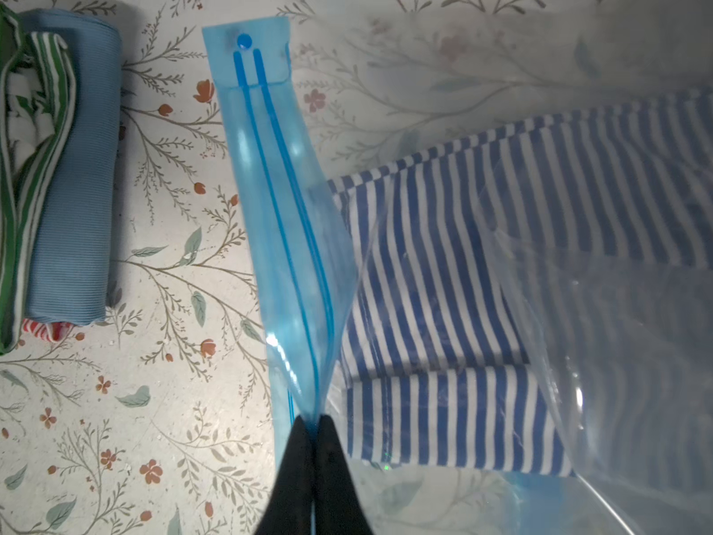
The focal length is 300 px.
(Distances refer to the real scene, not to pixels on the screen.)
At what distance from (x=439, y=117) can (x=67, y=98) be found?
9.21 inches

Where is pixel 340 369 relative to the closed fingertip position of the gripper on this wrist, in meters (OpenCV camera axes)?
(0.001, 0.009, 0.091)

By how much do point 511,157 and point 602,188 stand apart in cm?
4.9

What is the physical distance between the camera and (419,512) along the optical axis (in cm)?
18.9

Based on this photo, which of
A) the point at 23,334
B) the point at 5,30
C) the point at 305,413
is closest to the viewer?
the point at 305,413

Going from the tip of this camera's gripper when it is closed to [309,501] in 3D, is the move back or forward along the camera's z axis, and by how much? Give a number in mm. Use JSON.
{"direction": "back", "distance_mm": 29}

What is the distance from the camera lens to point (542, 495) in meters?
0.185

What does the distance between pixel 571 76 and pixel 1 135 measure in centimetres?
33.7

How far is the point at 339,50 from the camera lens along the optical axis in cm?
19.9

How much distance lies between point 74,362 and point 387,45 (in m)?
0.305

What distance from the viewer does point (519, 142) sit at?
193 mm

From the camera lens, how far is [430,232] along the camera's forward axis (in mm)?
191

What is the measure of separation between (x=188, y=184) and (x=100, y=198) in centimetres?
5.4

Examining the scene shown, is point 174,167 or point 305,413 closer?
point 305,413

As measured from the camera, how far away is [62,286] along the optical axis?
16.5 centimetres

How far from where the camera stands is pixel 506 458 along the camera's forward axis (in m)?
0.182

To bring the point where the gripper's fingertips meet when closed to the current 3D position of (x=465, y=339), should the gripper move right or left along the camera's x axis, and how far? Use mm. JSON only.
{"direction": "right", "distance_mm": 73}

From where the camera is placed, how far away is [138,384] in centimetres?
19.7

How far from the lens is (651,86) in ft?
0.634

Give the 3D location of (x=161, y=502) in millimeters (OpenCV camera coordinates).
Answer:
(-136, 153, 194)

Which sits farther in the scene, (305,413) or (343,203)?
(343,203)

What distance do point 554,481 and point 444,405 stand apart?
6.9 centimetres

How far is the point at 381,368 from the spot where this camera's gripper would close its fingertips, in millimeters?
95

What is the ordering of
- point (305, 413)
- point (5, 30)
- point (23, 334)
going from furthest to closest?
point (23, 334), point (5, 30), point (305, 413)

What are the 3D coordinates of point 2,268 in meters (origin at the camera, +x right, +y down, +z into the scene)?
(-0.206, 0.001, 0.148)

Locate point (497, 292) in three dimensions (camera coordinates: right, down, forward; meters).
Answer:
(0.079, 0.013, 0.184)
